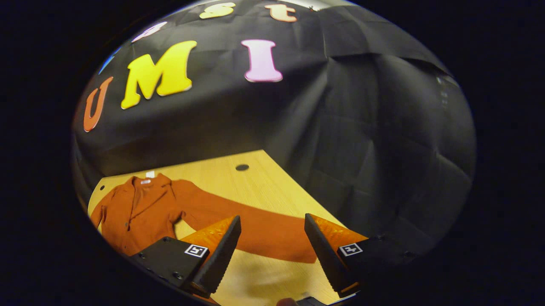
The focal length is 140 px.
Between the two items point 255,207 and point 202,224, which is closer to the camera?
point 202,224

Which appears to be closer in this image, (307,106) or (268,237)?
(268,237)

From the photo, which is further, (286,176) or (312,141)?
(312,141)

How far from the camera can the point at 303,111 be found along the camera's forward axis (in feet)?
2.251

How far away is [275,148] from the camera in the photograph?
0.738 m

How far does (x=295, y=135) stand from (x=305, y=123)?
0.096 m

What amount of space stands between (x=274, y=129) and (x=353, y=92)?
460 millimetres

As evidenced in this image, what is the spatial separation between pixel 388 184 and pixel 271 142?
0.629 metres

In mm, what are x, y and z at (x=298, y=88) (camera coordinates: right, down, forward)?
(127, -403, 620)

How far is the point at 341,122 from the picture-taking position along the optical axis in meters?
0.608

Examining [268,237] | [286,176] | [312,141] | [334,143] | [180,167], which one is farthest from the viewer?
[312,141]

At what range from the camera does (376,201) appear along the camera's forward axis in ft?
1.565

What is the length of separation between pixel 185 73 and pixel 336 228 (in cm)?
69.0

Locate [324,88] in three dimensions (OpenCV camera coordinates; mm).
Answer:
(281, -426, 631)

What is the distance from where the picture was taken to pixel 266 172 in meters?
0.503

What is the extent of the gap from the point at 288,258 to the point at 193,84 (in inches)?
27.41

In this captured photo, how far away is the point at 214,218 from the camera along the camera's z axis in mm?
278

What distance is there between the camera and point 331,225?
0.106 metres

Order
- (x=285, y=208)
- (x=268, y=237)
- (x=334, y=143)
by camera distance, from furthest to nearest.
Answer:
(x=334, y=143) → (x=285, y=208) → (x=268, y=237)

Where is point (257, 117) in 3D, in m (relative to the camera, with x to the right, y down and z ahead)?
(-0.075, -0.211, 0.616)

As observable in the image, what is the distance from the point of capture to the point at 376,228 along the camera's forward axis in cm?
45.1

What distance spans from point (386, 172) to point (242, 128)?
2.271 ft

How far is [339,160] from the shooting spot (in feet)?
2.154
